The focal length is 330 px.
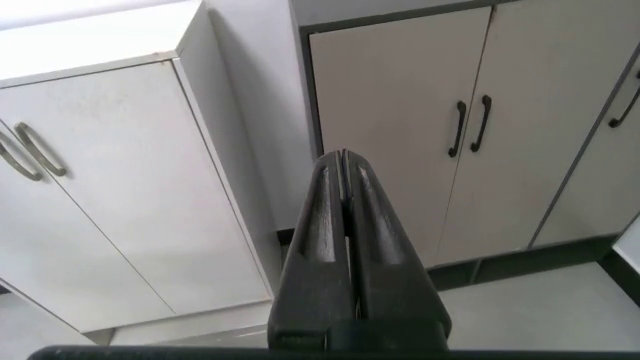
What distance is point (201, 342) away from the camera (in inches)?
34.10
